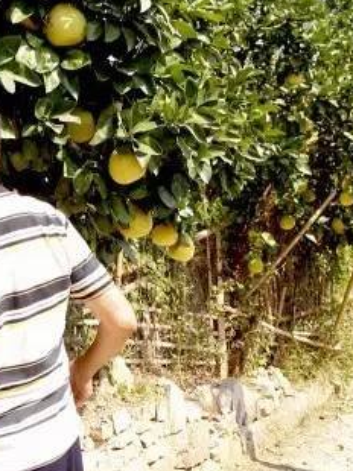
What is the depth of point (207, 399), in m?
5.250
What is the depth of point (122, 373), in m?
4.684
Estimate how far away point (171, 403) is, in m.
4.719
